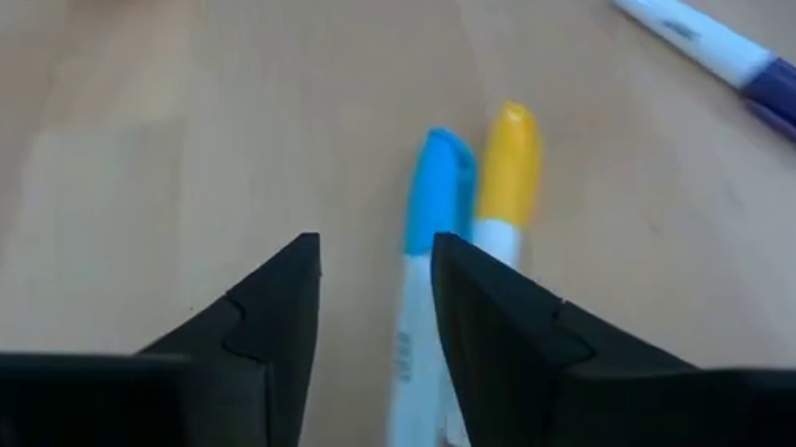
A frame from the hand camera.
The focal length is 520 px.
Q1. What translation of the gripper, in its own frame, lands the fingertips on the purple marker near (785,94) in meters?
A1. Right by 0.120 m / up by 0.026 m / forward by 0.047 m.

